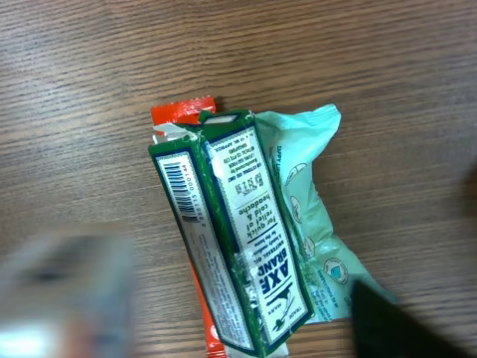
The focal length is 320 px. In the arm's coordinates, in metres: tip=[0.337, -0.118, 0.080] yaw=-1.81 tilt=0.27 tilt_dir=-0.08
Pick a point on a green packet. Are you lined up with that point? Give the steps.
Green packet: at (231, 212)
Spot straight below the gripper: (213, 256)
Offset right in the image: about 0.006 m
Offset up in the image: about 0.018 m
Image right, in the arm's axes = (cos(yaw), sin(yaw)) = (cos(-1.81), sin(-1.81)) = (-0.237, -0.972)
Image up, in the arm's axes = (-sin(yaw), cos(yaw)) = (0.972, -0.237)
Move = offset right * image right + offset up * image up = 0.006 * (-0.237, -0.972) + 0.018 * (0.972, -0.237) = (0.016, -0.010) m
New position = tip + move = (0.337, -0.118) + (0.016, -0.010) = (0.353, -0.128) m
Length of the move = sqrt(0.016^2 + (-0.010)^2) = 0.019 m
Lined up (within 0.02 m)? 0.019 < 0.02, so yes
